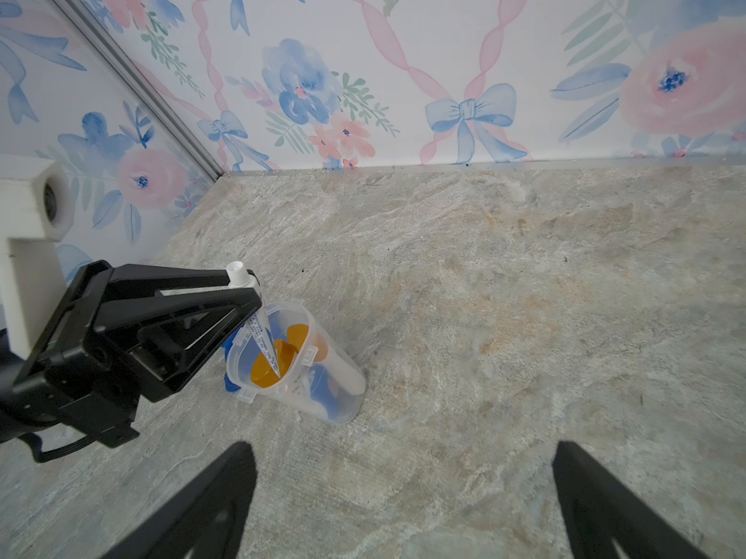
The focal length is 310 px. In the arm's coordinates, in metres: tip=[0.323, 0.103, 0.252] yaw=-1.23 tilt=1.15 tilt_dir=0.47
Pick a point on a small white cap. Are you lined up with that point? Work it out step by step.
Small white cap: pixel (238, 274)
Where the gripper would land if it went straight down: (484, 515)
Offset right in the image: about -0.137 m
Offset up in the image: about 0.120 m
Image right, in the arm's axes = (cos(yaw), sin(yaw)) = (cos(-1.23), sin(-1.23)) = (0.334, -0.942)
Image up, in the arm's axes = (-sin(yaw), cos(yaw)) = (0.942, 0.334)
Move = offset right * image right + offset up * image up = -0.137 * (0.334, -0.942) + 0.120 * (0.942, 0.334) = (0.067, 0.169) m
New position = tip + move = (0.323, 0.103) + (0.067, 0.169) = (0.390, 0.272) m
Distance to move = sqrt(0.067^2 + 0.169^2) = 0.182 m
Lined up (within 0.02 m)? 0.182 >= 0.02, so no
